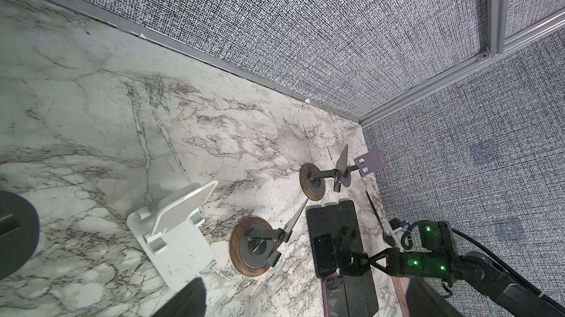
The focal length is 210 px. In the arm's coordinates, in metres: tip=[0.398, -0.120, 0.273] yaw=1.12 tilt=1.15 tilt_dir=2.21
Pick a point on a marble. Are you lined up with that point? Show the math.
Marble: at (123, 122)
Spot straight below the gripper: (147, 289)
Error right in the picture ~ -0.084 m
Error up in the picture ~ 0.190 m
Picture right, in the arm's axes = (cos(yaw), sin(yaw)) = (cos(1.12), sin(1.12)) = (0.436, 0.900)
Picture up, in the arm's axes = (-sin(yaw), cos(yaw)) = (-0.900, 0.436)
Move = error right * picture right + error up * picture up = -0.084 * (0.436, 0.900) + 0.190 * (-0.900, 0.436) = (-0.208, 0.007) m
New position = tip + move = (0.398, -0.120) + (-0.208, 0.007) = (0.190, -0.113) m
Distance to move = sqrt((-0.208)**2 + 0.007**2) = 0.208 m
Lined up (within 0.02 m)? 0.208 >= 0.02, so no
